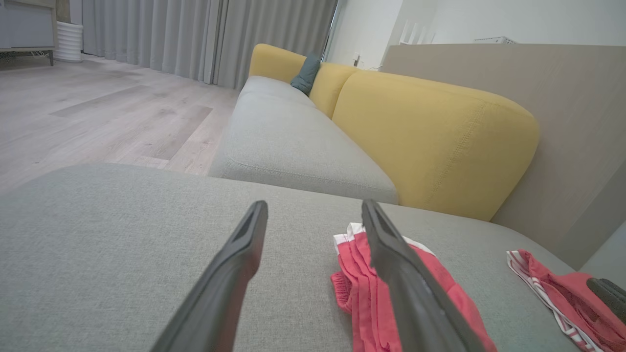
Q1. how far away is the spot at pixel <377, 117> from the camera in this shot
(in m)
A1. Approximately 1.048 meters

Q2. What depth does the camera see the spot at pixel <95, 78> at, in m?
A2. Approximately 1.993 meters

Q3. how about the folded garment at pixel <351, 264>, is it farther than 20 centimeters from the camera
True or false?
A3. True

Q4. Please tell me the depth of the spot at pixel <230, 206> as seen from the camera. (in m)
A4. Approximately 0.353 meters

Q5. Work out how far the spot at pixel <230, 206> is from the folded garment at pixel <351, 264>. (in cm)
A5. Approximately 20.2 centimeters

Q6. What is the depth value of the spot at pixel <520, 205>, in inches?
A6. Approximately 28.7 inches

